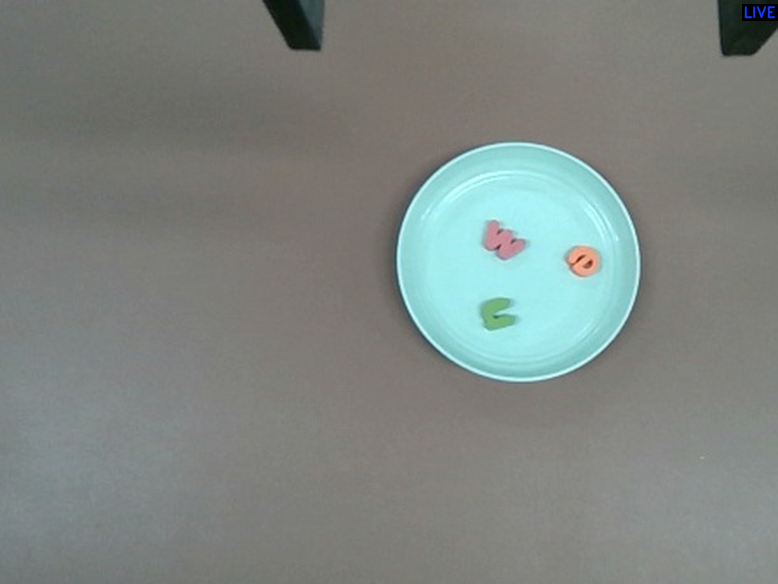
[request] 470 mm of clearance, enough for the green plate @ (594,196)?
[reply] Yes
